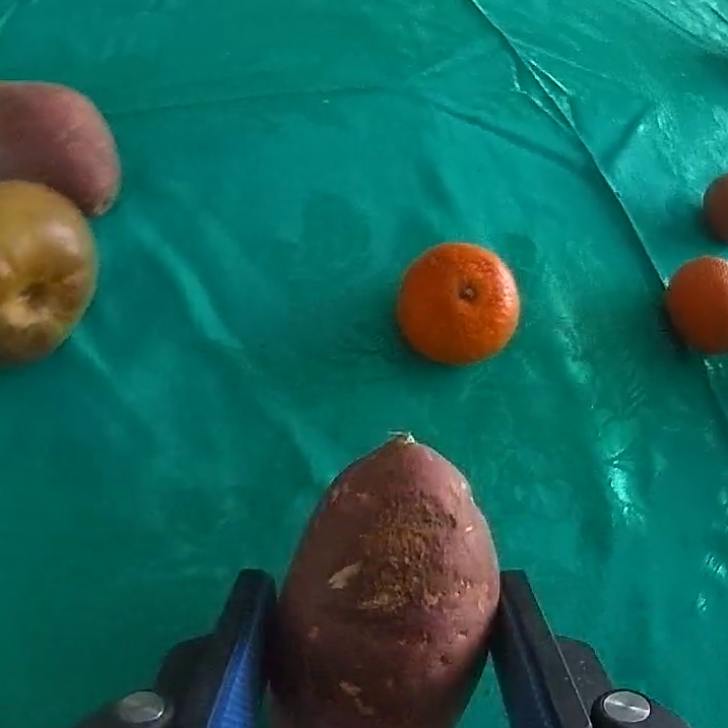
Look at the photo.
### Does the tangerine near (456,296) measure less than 80 millimetres in width? (yes/no)
yes

### Considering only the vertical axis of the image, is the brown sweet potato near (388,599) down or up from the tangerine?
down

### The tangerine is fixed. To meet it, should the brown sweet potato go farther from the camera or closer to the camera? Reply with one of those two words.
farther

